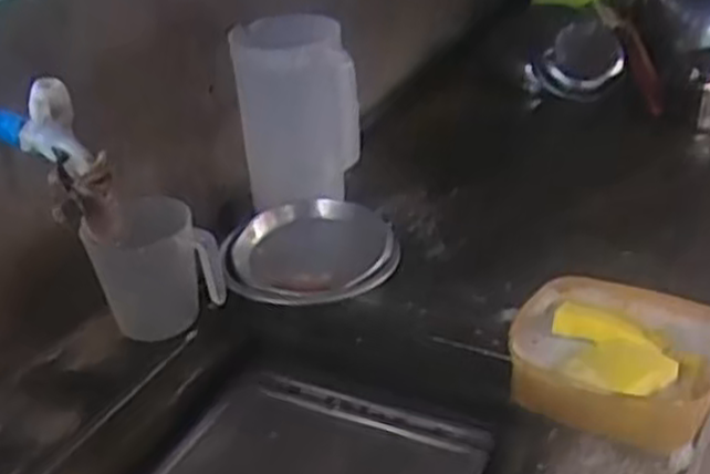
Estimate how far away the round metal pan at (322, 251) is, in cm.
109.3
